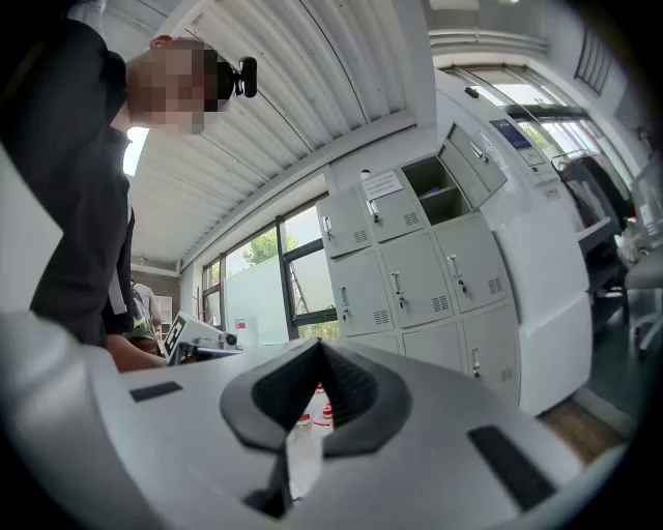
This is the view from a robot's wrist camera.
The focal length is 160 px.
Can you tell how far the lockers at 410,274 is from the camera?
0.72 metres
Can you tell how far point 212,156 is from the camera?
1.35 metres
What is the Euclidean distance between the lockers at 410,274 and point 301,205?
1.85 metres
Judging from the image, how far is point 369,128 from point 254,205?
1.80 metres
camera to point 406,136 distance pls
1.29 metres
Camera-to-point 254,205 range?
2.09 metres
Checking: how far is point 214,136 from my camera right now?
1.14 metres
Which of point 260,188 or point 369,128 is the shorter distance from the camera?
point 369,128
